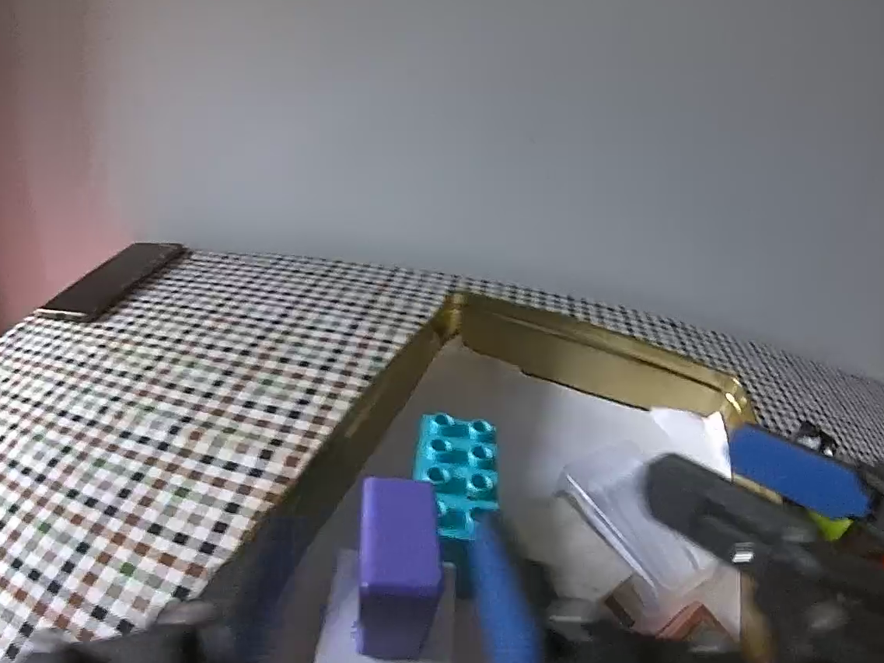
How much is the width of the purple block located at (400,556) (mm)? 18 mm
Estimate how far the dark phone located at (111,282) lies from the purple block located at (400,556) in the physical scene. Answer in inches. 15 in
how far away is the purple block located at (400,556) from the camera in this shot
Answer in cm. 10 cm
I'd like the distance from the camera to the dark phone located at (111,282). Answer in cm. 35 cm
